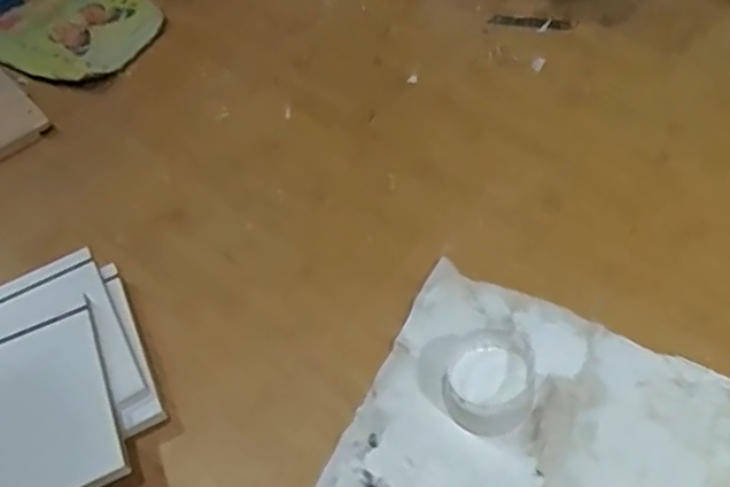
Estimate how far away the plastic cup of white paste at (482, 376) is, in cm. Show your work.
Edge pixels: (486, 329), (486, 436)
True size ≈ 7.7 cm
Apparent size = 436 − 329 = 107 px
Focal length ≈ 680 px
Distance from the camera = focal length × true size ÷ apparent size = 680 × 7.7 ÷ 107 = 48.9 cm
